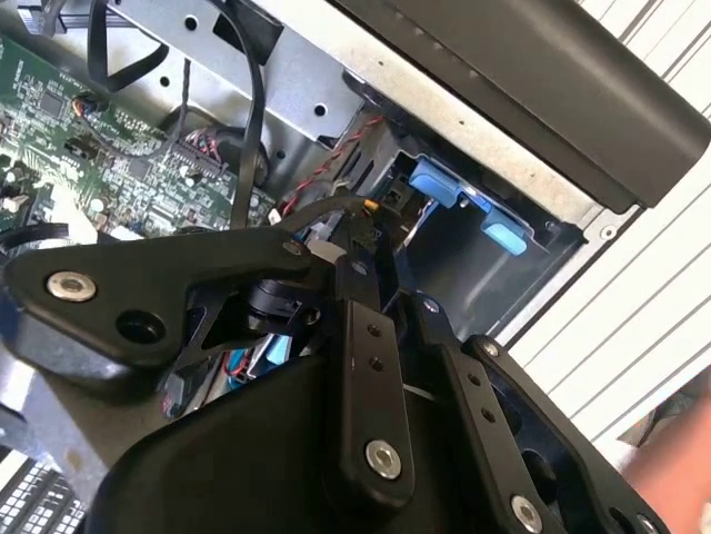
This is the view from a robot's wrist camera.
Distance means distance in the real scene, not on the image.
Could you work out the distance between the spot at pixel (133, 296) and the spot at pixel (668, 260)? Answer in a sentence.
In the real scene, the spot at pixel (133, 296) and the spot at pixel (668, 260) are separated by 38.2 centimeters, point to point.

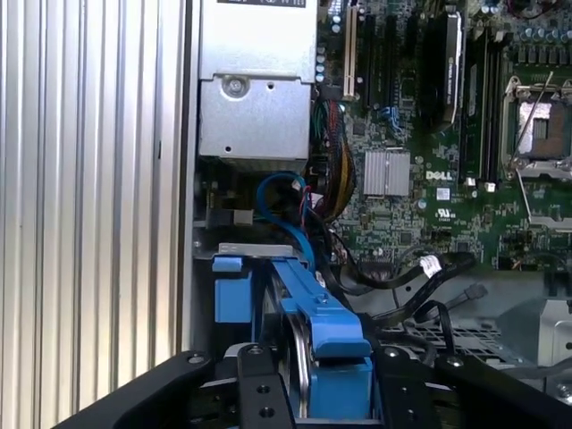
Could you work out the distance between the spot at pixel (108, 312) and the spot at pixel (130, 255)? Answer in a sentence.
In the real scene, the spot at pixel (108, 312) and the spot at pixel (130, 255) are separated by 6.5 centimeters, point to point.

